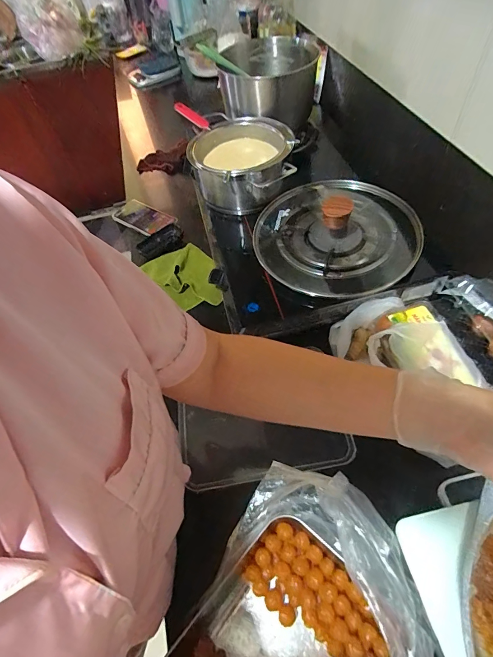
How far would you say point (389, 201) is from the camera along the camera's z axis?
0.647 meters

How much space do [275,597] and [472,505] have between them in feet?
0.823

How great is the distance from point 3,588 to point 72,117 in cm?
228.3

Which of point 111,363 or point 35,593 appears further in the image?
point 111,363

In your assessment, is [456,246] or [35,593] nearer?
[35,593]

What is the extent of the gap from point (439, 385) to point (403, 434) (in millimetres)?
52

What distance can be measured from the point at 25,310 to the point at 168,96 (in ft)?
6.417

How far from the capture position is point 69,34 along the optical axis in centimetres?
167.2

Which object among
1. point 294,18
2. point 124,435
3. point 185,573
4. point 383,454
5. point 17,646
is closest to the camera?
point 17,646

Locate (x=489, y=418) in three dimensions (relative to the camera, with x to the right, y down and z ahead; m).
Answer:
(0.175, 0.065, 0.250)

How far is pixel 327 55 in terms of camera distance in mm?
927

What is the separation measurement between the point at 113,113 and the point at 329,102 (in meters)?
1.269

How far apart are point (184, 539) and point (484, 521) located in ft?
1.186

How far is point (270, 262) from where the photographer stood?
2.014ft

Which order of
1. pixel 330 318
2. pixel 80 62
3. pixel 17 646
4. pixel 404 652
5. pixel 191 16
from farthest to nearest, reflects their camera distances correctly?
1. pixel 80 62
2. pixel 191 16
3. pixel 330 318
4. pixel 404 652
5. pixel 17 646

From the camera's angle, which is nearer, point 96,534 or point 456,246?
point 96,534

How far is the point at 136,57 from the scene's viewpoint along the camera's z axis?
1699mm

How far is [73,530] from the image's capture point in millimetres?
201

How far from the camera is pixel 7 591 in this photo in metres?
0.166

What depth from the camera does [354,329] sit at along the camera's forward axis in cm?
60.0

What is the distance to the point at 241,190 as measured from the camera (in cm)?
67.2

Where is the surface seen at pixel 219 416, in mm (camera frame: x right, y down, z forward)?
(-43, 139, 549)

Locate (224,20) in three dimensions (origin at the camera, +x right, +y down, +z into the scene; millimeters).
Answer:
(-84, -1157, 1304)
